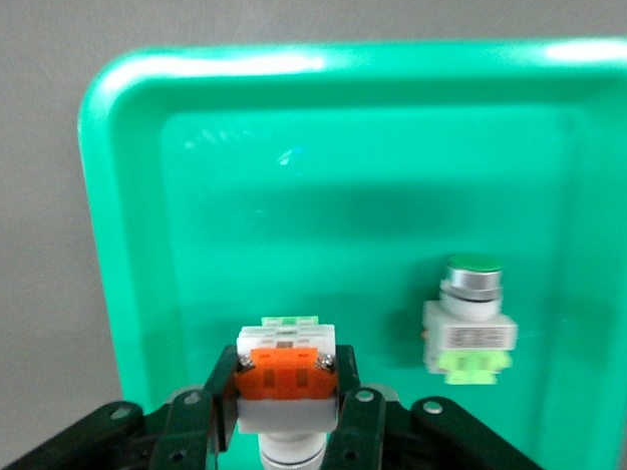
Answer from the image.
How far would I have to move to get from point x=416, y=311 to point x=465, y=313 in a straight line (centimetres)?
3.2 centimeters
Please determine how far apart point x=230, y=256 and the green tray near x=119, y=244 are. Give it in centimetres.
5.4 centimeters
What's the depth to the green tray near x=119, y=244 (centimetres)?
18.0 centimeters
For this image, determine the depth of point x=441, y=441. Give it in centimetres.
9.7 centimeters
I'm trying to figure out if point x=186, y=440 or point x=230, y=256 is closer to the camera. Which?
Point x=186, y=440
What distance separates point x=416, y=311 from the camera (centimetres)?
21.9 centimeters
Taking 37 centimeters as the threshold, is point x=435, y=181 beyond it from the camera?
No
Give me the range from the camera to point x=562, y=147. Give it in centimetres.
19.6 centimeters
